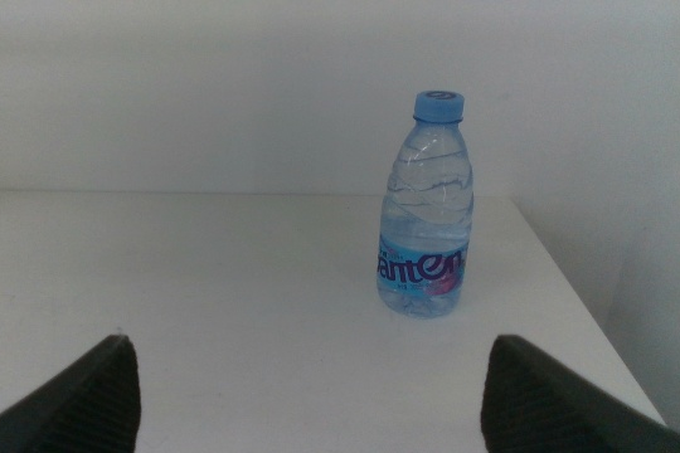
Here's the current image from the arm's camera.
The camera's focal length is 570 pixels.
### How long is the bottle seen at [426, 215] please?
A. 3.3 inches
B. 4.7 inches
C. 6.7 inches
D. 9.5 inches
C. 6.7 inches

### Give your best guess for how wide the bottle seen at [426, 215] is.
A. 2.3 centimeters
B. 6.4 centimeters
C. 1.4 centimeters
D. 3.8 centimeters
B. 6.4 centimeters

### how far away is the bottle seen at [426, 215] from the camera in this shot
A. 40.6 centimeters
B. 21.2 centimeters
A. 40.6 centimeters

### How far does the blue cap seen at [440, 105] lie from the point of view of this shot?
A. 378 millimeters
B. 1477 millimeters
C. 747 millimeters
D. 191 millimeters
A. 378 millimeters

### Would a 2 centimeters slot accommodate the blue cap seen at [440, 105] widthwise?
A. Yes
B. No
B. No

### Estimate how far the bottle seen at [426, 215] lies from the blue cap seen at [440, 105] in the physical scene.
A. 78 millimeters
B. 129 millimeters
A. 78 millimeters

